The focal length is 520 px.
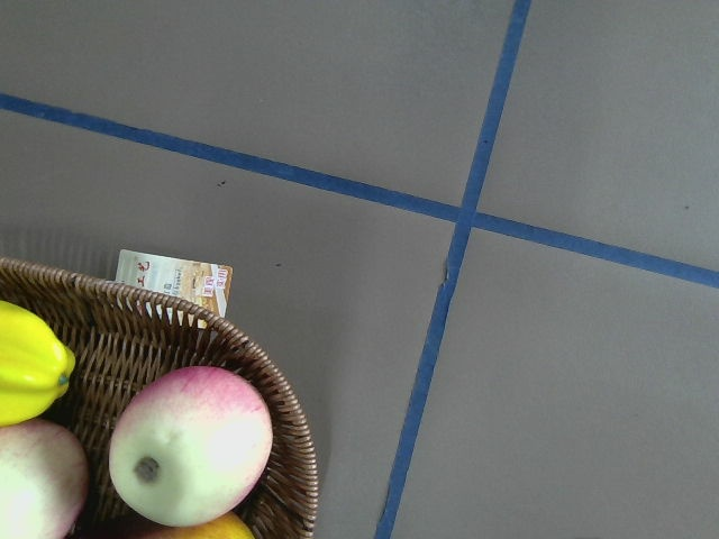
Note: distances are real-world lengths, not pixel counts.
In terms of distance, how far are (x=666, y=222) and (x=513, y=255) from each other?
0.099 meters

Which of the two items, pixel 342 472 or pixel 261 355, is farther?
pixel 342 472

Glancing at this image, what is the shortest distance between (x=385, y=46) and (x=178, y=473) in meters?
0.280

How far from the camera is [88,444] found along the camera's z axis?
328 millimetres

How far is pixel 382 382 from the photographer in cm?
33.9

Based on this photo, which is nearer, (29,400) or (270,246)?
(29,400)

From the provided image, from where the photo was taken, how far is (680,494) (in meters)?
0.332

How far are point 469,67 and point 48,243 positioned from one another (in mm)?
300

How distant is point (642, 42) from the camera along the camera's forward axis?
33.2 centimetres

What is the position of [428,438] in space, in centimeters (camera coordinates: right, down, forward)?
(4.4, 11.1, 33.8)

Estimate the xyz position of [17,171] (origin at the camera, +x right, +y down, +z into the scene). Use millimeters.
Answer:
(-230, -65, 346)

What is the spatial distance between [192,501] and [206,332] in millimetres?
93

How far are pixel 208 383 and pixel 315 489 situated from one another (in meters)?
0.086

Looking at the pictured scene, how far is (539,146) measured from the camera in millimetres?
334

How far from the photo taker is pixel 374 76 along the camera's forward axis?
338 millimetres

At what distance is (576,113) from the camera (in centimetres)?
33.3

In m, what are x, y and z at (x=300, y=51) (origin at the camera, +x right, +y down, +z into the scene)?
(-0.039, -0.142, 0.340)

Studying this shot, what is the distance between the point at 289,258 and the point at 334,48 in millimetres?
140

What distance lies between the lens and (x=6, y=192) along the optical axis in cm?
34.7

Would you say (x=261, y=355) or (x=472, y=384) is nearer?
(x=261, y=355)

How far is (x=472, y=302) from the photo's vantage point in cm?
33.6
